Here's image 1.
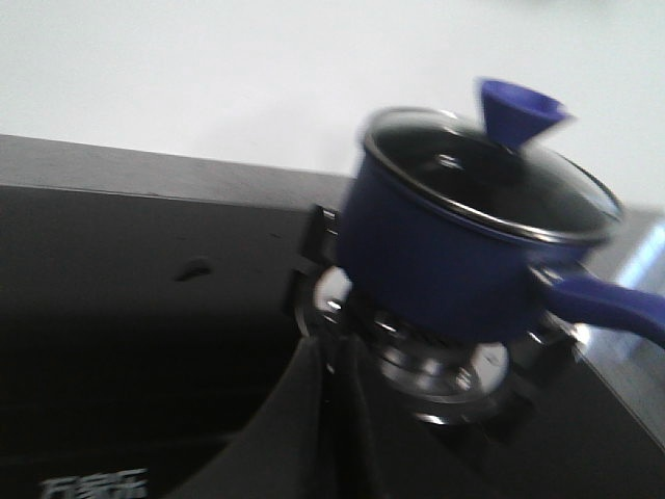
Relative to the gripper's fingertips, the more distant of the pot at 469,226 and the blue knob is the blue knob.
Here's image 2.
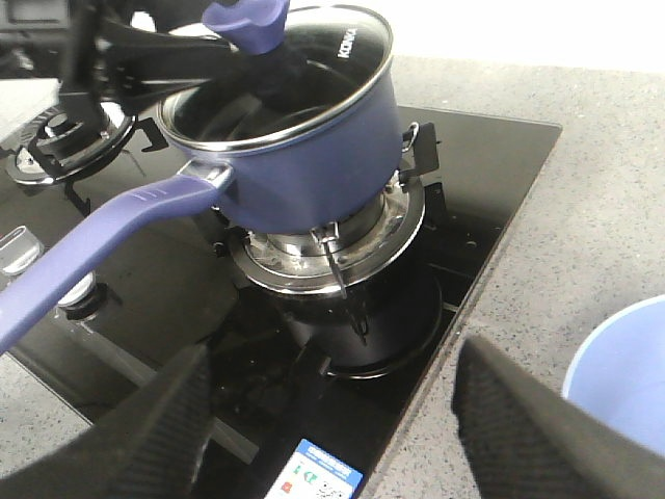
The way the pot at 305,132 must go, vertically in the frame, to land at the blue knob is up.
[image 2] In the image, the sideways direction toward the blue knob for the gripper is left.
